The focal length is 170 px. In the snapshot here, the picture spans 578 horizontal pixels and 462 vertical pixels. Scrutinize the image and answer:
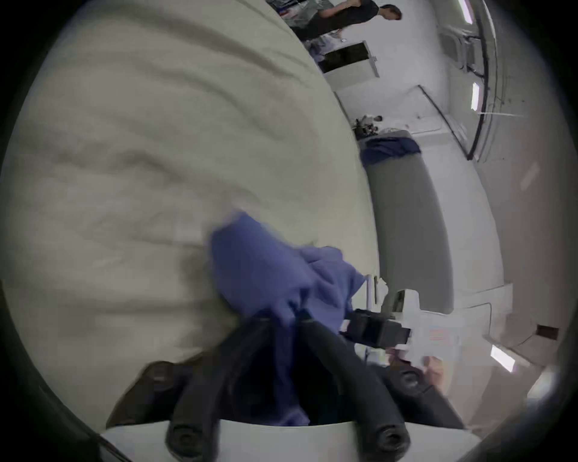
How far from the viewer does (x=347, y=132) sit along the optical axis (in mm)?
890

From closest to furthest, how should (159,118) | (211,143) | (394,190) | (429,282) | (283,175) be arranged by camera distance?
(159,118), (211,143), (283,175), (429,282), (394,190)

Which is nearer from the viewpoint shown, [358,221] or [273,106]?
[273,106]

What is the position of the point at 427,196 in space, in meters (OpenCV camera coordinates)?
(0.948, -0.242, 0.904)

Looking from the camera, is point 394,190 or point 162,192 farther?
point 394,190

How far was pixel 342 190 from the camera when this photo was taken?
438mm

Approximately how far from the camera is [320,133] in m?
0.363

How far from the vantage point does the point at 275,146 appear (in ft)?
0.629

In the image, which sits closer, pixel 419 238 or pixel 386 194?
pixel 419 238

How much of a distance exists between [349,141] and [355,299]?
820mm

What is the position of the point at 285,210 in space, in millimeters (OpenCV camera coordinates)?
(-4, -24, 191)

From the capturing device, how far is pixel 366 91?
4.934 m

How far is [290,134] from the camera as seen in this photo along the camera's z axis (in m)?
0.230

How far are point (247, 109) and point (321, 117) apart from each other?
344 mm

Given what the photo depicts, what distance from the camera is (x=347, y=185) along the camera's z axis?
19.94 inches

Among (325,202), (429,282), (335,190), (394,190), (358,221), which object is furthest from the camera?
(394,190)

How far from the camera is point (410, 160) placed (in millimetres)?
1021

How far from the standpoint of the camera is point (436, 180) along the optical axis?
5.115 metres

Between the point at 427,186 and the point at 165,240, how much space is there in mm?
1376

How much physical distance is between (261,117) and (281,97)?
9.7cm

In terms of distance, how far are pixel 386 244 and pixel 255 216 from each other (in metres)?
1.086

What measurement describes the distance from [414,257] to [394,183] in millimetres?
543

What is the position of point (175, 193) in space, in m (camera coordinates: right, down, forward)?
(-0.069, -0.023, 0.088)
